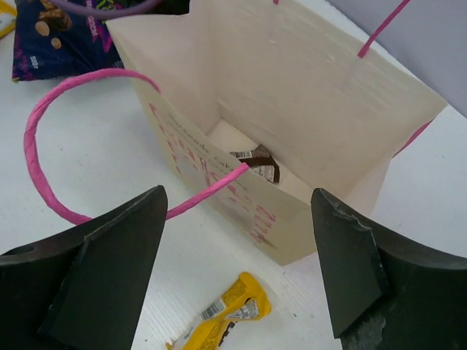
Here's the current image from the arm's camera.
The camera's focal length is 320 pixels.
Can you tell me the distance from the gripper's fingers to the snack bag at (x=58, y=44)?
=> ~43.7 centimetres.
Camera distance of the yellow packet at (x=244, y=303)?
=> ~37.7 centimetres.
